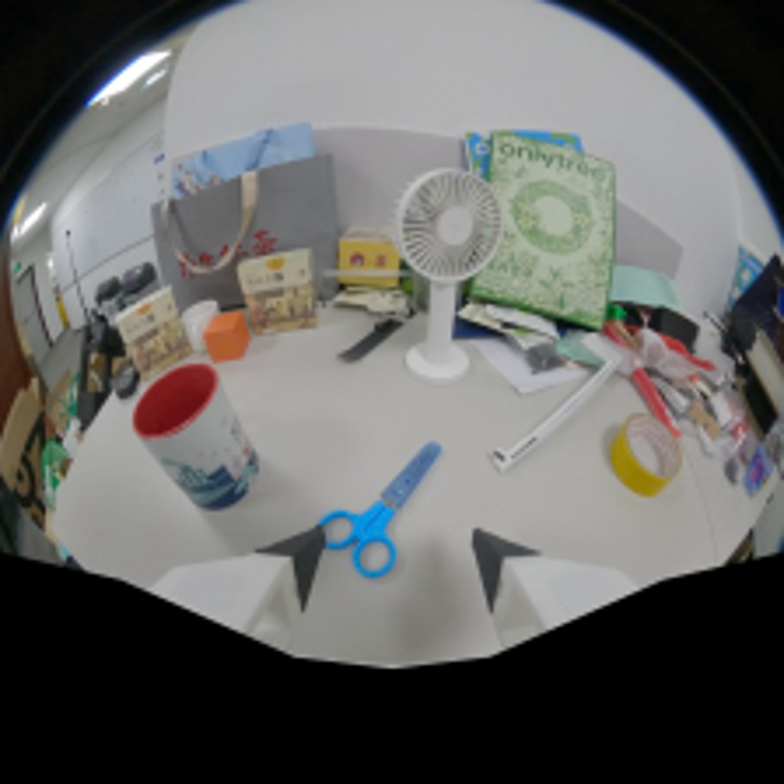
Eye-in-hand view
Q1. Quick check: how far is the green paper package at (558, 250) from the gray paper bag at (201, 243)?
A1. 20.0 inches

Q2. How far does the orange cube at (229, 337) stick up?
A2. 1.9 inches

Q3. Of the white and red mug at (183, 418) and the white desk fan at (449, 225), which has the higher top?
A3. the white desk fan

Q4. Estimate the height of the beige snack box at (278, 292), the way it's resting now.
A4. 4.2 inches

